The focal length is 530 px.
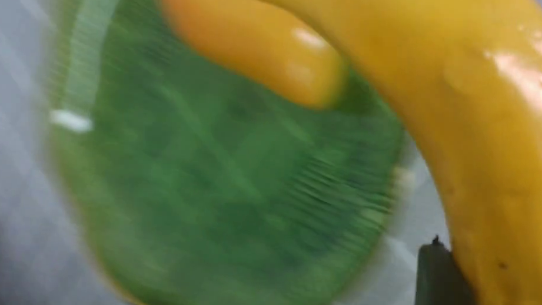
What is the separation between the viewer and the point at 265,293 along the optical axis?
29.5 cm

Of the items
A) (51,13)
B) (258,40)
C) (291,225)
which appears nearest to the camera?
(258,40)

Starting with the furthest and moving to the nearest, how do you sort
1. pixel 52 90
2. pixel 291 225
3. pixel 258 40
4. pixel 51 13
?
pixel 51 13
pixel 52 90
pixel 291 225
pixel 258 40

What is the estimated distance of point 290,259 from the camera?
0.978ft

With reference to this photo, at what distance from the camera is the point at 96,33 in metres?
0.36

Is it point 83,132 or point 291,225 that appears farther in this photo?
point 83,132

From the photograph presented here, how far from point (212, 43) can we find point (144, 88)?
0.11m

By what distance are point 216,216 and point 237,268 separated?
0.04m

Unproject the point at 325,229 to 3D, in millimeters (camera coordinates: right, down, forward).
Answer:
(30, 42, 291)

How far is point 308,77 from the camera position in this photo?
254 millimetres

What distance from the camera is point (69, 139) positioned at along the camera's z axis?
0.36 metres

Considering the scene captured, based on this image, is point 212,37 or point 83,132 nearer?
point 212,37

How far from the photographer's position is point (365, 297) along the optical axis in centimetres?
28.7

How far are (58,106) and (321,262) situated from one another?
0.20m

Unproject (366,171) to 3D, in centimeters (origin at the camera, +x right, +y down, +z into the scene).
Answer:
(5.1, 1.0, 28.0)

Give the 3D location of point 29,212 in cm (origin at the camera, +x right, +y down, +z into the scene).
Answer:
(-19.5, 4.9, 45.2)

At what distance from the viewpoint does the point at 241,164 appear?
33.4cm

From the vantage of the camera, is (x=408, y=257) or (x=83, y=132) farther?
(x=83, y=132)

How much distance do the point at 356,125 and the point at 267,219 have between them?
80mm

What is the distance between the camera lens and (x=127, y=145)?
365mm

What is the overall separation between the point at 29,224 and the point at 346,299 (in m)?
0.29

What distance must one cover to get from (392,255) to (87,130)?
0.704ft

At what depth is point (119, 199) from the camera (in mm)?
351
